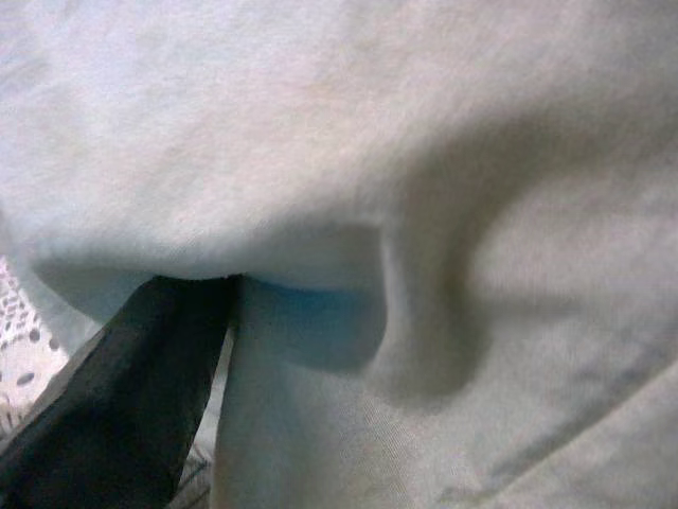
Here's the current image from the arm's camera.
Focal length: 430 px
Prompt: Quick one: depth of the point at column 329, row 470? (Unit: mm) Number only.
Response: 74

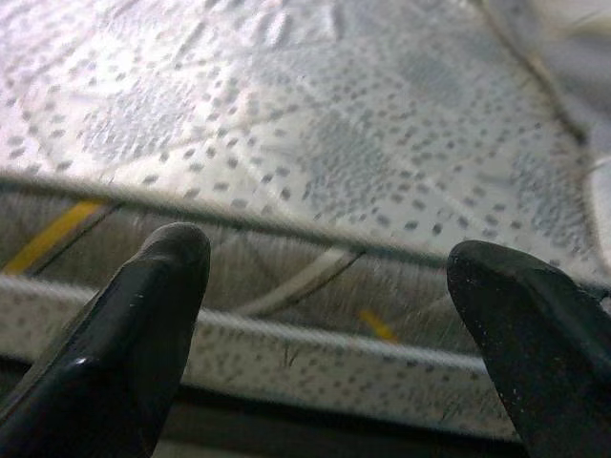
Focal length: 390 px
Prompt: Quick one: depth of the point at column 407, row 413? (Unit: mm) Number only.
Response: 332

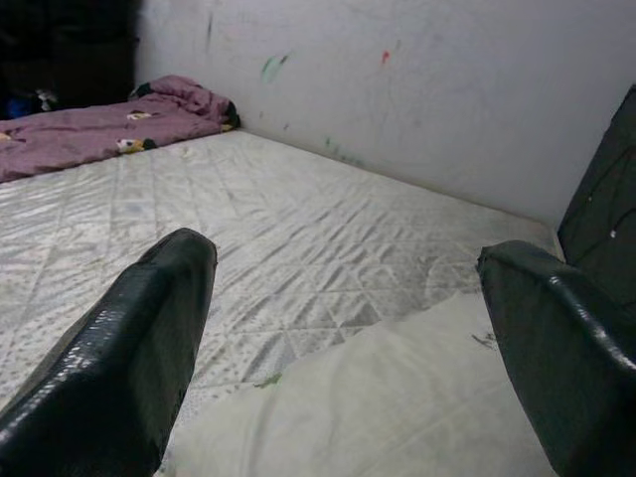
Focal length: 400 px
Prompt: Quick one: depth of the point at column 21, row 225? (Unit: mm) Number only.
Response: 820

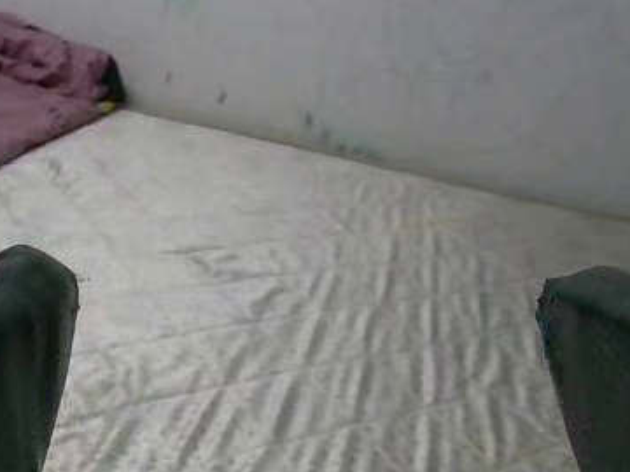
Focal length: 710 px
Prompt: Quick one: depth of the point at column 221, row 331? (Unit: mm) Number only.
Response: 811

